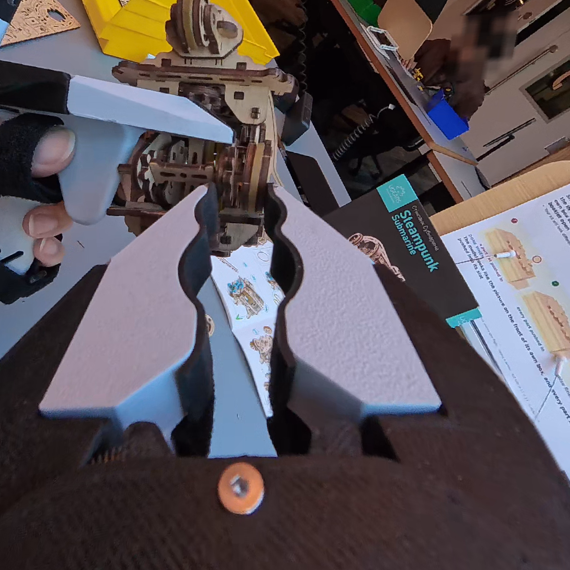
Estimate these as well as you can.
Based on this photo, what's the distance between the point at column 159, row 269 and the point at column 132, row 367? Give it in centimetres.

2.7 centimetres

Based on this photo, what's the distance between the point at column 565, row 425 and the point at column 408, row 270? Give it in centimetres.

23.0 centimetres

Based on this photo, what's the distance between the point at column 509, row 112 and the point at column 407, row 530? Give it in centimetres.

507.8 centimetres

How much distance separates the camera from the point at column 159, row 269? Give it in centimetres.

9.1 centimetres

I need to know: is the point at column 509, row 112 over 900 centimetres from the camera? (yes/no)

No

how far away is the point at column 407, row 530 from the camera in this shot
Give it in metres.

0.054 metres

